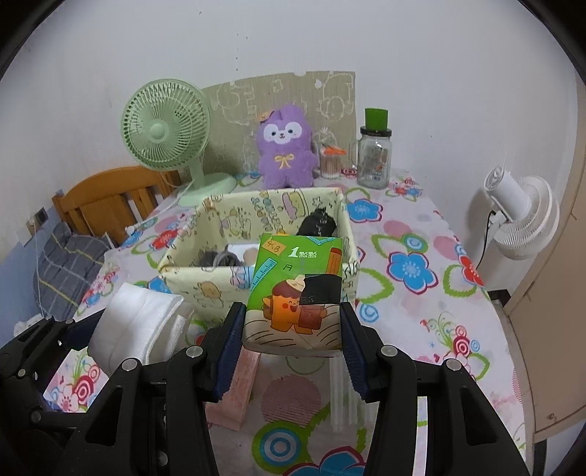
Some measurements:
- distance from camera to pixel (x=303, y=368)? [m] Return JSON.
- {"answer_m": 0.208}
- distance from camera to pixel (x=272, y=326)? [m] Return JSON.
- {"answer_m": 0.105}
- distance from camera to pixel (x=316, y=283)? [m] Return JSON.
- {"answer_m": 0.117}
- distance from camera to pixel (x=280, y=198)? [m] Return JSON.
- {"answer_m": 0.301}
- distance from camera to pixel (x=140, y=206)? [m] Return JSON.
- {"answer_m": 0.708}
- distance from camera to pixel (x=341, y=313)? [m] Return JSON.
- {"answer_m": 0.105}
